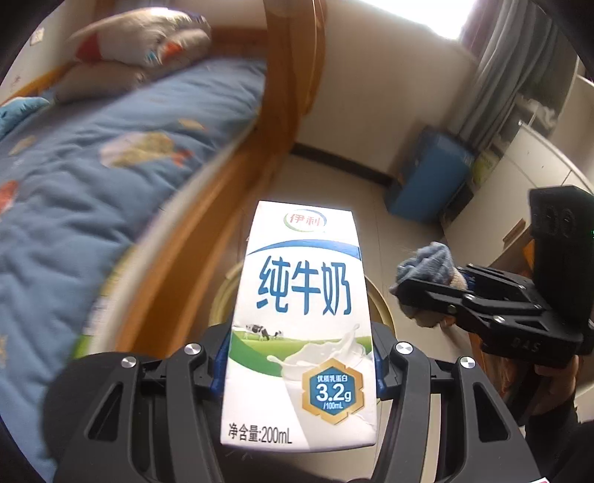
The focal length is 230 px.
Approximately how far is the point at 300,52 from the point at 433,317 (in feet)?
1.646

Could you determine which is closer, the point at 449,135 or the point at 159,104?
the point at 159,104

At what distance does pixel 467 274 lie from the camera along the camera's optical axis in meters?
0.149

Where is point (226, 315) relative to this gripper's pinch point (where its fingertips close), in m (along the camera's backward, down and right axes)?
(-0.174, 0.061, -0.101)

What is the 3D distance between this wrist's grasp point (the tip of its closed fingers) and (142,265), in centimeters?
18.5

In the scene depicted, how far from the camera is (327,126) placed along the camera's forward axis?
1003 mm

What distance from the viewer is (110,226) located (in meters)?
0.182

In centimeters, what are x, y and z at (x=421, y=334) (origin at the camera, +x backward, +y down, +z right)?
(-65.3, 29.4, 42.0)

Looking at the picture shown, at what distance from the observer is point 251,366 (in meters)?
0.066

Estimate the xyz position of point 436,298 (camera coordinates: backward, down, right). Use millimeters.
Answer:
(-119, 31, 84)

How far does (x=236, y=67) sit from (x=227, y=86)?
0.764 feet

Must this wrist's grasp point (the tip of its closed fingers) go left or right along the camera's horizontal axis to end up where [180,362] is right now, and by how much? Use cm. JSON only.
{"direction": "left", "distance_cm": 4.0}

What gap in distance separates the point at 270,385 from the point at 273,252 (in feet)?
0.174

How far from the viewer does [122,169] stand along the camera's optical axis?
21.9cm

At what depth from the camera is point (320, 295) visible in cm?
8.7

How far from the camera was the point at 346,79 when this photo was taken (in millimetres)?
804

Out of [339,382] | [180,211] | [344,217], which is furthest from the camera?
[180,211]

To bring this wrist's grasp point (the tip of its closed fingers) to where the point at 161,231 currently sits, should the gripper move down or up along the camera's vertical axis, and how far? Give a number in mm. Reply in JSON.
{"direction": "up", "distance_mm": 55}

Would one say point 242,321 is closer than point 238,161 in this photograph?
Yes

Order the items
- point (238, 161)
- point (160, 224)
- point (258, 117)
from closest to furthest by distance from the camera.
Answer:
point (160, 224), point (238, 161), point (258, 117)

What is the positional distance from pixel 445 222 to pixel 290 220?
44.54 inches

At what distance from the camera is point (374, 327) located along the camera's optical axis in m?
0.089

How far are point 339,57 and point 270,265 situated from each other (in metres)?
1.067

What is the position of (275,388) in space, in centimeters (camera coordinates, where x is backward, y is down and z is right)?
(-6.3, 4.5, -0.7)

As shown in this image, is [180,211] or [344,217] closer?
[344,217]

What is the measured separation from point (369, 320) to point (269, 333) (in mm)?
38

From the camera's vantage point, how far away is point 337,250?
10.1cm
